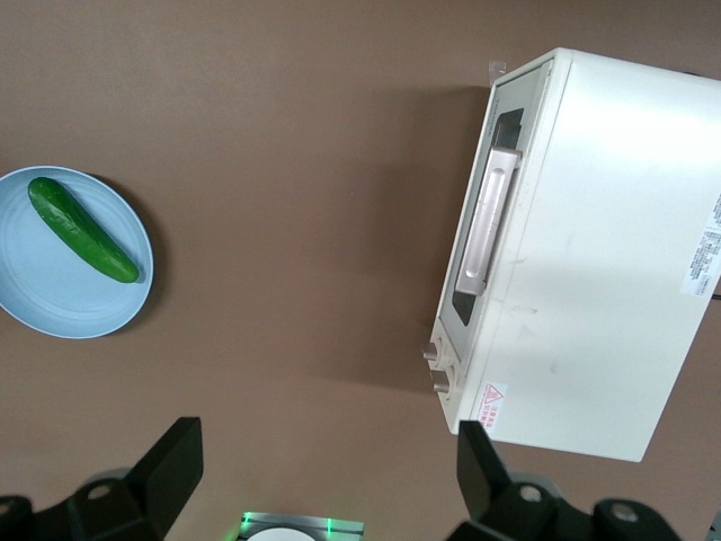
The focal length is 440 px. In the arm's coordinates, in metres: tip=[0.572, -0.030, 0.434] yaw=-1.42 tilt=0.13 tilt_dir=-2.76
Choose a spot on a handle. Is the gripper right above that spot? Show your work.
Handle: pixel (501, 162)
Going straight down, the gripper lands at: (349, 229)
Error right in the picture ~ 0.135 m
Error up in the picture ~ 0.085 m
Picture right, in the arm's axes = (cos(yaw), sin(yaw)) = (cos(-1.42), sin(-1.42)) = (0.150, -0.989)
Picture up, in the arm's axes = (-sin(yaw), cos(yaw)) = (0.989, 0.150)
Move = error right * picture right + error up * picture up = 0.135 * (0.150, -0.989) + 0.085 * (0.989, 0.150) = (0.104, -0.121) m
New position = tip + move = (0.572, -0.030) + (0.104, -0.121) = (0.676, -0.151) m
Distance to move = sqrt(0.104**2 + (-0.121)**2) = 0.160 m
Lined up (within 0.02 m)? 0.160 >= 0.02, so no
